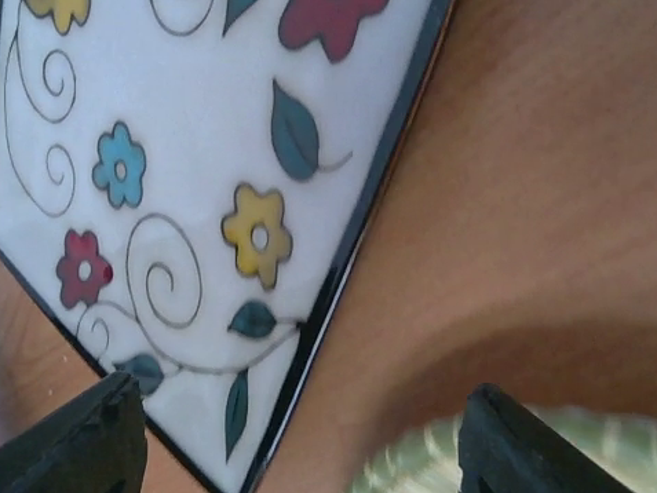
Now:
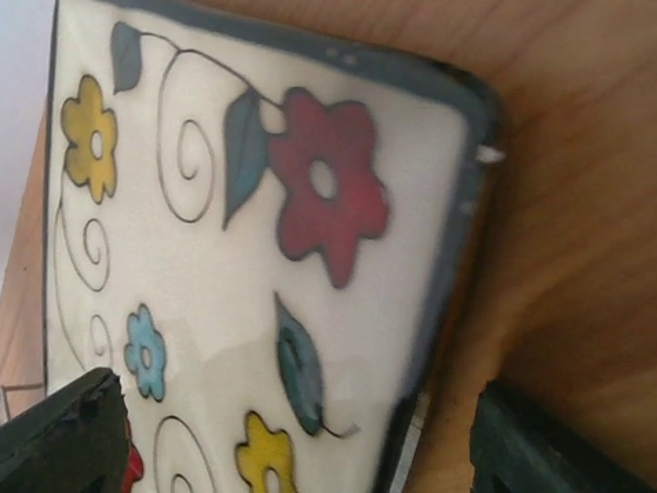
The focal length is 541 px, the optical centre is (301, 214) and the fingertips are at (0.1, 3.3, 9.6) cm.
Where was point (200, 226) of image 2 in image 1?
[195, 37]
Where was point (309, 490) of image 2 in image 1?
[299, 223]
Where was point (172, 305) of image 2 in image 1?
[156, 115]
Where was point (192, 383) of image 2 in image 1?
[175, 180]
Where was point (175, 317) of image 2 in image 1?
[159, 125]
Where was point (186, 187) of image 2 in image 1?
[182, 4]
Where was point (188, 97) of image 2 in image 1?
out of view
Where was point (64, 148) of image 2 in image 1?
out of view
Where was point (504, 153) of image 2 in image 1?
out of view
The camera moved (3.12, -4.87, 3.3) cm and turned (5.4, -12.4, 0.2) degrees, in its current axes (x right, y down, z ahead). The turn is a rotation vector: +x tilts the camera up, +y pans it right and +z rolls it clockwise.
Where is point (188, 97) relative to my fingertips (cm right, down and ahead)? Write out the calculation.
Match in image 1: out of view, so can't triangulate
Depth ~ 14.3 cm
Right of the camera = (x - centre x) * depth / focal length = (188 - 301) * 14.3 / 541 = -3.0 cm
Down from the camera = (y - centre y) * depth / focal length = (97 - 214) * 14.3 / 541 = -3.1 cm
Offset = (right, down, depth) - fingertips = (-3.0, -3.1, 14.3) - (0.1, 3.3, 9.6) = (-3.1, -6.4, 4.7) cm
Between the fingers? no
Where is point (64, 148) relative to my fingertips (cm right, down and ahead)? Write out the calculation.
Match in image 1: out of view, so can't triangulate
Depth ~ 22.3 cm
Right of the camera ~ -9.9 cm
Down from the camera ~ -2.8 cm
Offset = (right, down, depth) - fingertips = (-9.9, -2.8, 22.3) - (0.1, 3.3, 9.6) = (-10.0, -6.1, 12.7) cm
Between the fingers? no
